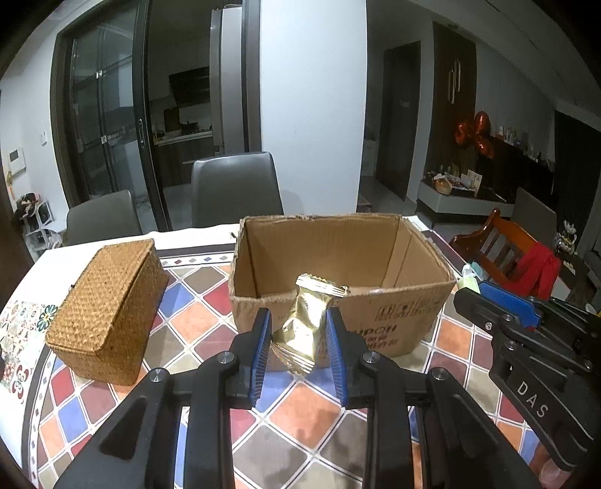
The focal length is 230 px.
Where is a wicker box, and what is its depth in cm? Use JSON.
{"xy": [103, 316], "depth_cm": 22.3}
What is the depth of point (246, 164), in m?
0.935
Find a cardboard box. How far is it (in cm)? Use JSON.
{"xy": [399, 281], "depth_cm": 33.6}
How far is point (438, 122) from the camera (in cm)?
178.8
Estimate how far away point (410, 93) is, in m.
2.063
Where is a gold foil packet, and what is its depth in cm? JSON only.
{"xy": [295, 343], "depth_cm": 11.1}
